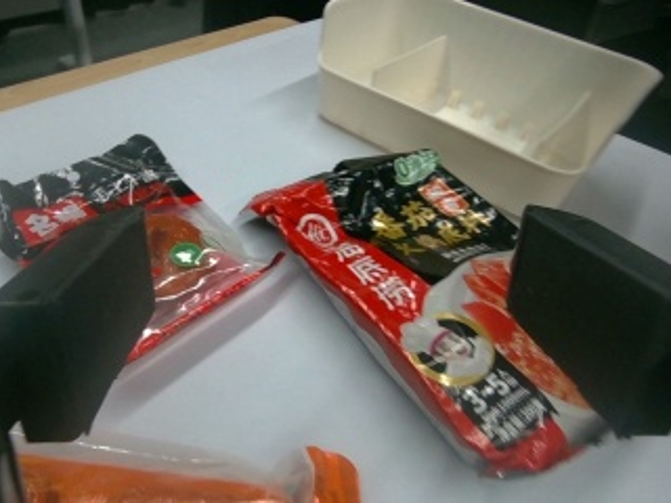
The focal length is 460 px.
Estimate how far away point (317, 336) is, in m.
0.245
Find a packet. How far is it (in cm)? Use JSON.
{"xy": [397, 235], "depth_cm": 28.9}
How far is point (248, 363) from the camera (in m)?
0.228
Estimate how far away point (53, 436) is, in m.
0.067
